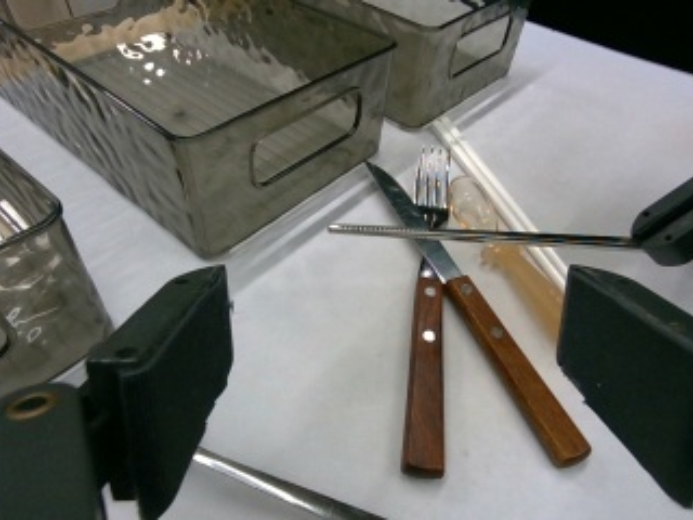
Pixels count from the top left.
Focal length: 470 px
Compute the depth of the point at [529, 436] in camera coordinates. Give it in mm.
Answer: 196
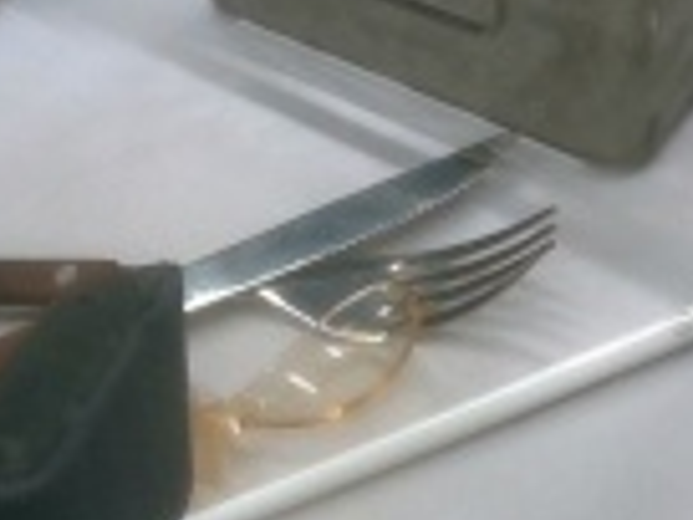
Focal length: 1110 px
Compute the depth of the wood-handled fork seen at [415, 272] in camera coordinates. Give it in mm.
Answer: 251
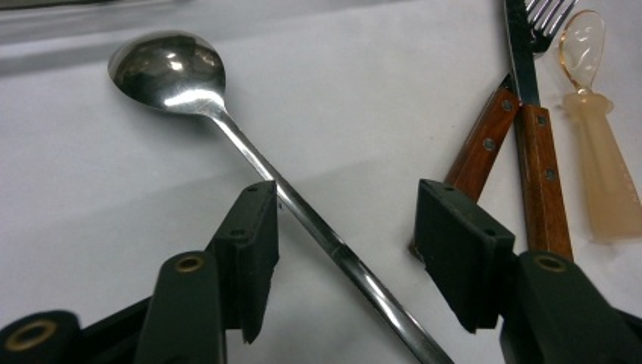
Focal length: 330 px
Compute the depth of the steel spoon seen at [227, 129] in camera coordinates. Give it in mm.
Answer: 120
